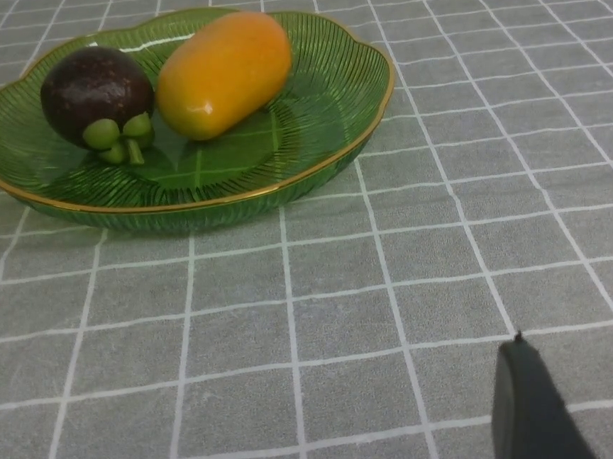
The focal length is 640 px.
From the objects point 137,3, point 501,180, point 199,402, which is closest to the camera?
point 199,402

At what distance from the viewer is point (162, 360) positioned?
0.935 ft

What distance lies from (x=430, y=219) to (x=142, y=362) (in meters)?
0.162

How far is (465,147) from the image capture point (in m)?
0.392

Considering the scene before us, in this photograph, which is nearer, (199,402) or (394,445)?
(394,445)

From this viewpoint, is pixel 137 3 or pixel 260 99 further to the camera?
pixel 137 3

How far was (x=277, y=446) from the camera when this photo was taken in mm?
247

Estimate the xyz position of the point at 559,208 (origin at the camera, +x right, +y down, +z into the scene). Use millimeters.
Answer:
(135, -11, 339)

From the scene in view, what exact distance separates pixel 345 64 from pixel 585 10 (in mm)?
234

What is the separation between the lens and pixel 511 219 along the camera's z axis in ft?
1.101

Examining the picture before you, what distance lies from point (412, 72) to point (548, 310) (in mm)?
244

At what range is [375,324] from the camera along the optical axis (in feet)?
0.948

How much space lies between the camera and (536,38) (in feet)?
1.636

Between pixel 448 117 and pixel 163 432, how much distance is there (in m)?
0.270

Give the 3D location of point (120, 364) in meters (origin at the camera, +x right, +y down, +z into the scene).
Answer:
(-0.081, 0.059, 0.286)

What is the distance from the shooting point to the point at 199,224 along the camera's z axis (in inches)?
12.75

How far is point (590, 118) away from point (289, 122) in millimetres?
195

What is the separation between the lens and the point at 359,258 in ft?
1.062

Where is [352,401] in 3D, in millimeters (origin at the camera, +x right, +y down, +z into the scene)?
(19, 70, 259)

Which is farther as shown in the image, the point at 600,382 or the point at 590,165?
the point at 590,165

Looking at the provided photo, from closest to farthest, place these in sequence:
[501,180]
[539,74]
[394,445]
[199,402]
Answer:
[394,445] < [199,402] < [501,180] < [539,74]

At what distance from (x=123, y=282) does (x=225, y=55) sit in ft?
0.510

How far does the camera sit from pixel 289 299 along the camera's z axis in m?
0.306
